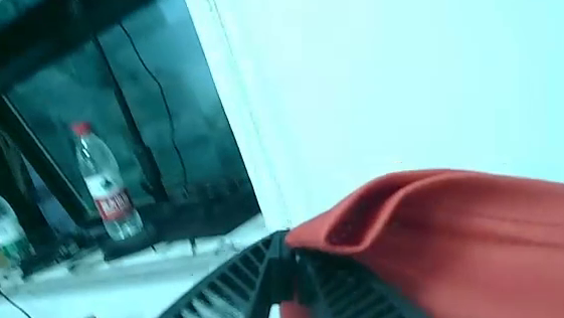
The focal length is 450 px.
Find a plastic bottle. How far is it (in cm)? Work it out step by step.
Pixel: (97, 162)
Edges: (79, 123), (128, 236)
Apparent size = sqrt((128 - 79)^2 + (236 - 123)^2) = 123 px
True size: about 24.3 cm
Distance from the camera = focal length * true size / apparent size = 450 * 24.3 / 123 = 88.9 cm
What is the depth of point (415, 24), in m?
0.484
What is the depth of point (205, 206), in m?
0.899
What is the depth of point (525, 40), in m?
0.448
